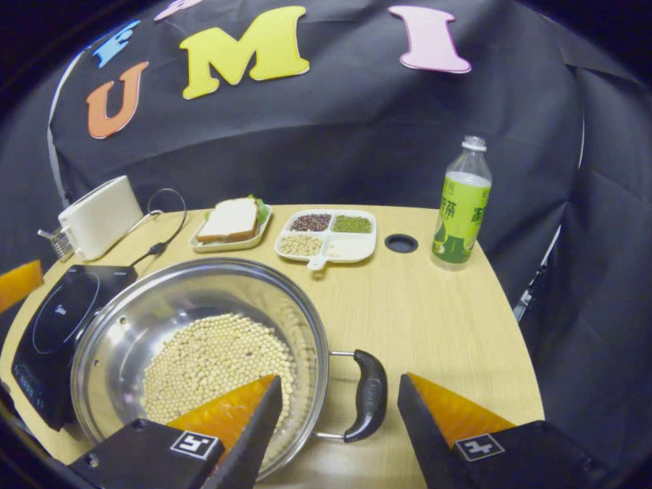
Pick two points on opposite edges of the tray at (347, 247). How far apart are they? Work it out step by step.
Real size: about 17.0 cm
Edge pixels: (276, 239), (376, 239)
Apparent size = 376 - 276 = 100 px
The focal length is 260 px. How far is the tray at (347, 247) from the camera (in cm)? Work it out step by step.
Depth = focal length * real size / apparent size = 260 * 17.0 / 100 = 44.2 cm
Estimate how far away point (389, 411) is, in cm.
21.4
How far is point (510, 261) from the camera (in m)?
0.73
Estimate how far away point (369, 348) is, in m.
0.28
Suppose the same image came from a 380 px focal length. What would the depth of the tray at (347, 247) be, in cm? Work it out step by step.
Depth = focal length * real size / apparent size = 380 * 17.0 / 100 = 64.6 cm
